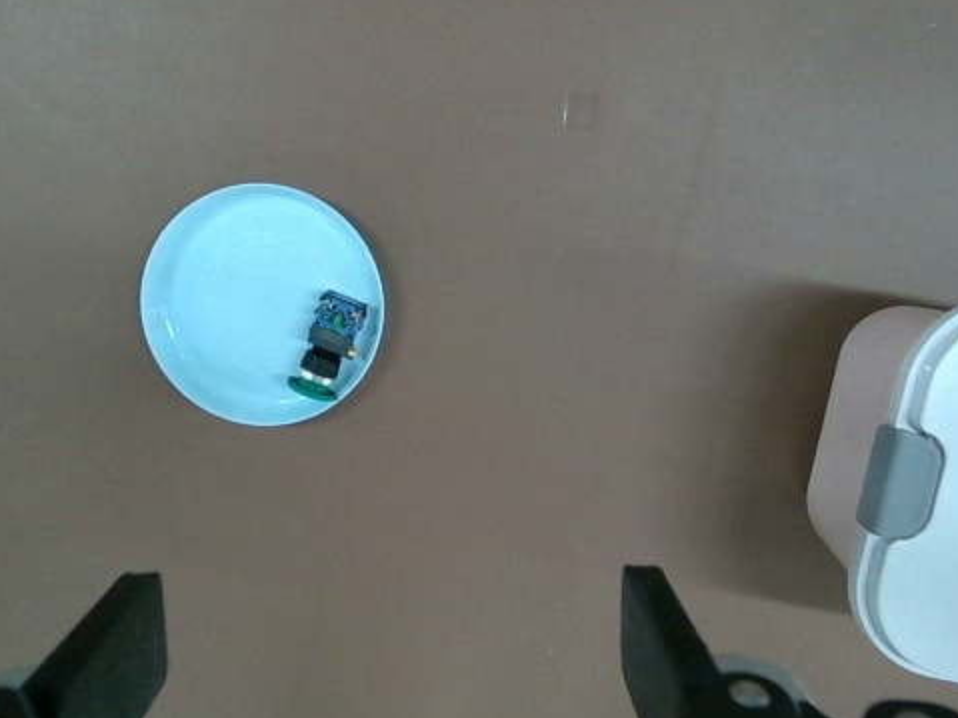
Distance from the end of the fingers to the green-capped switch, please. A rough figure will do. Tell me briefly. approx 0.42 m
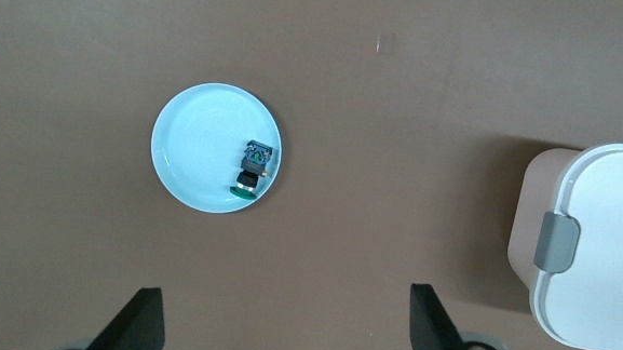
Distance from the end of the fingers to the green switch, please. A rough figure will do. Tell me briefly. approx 0.42 m
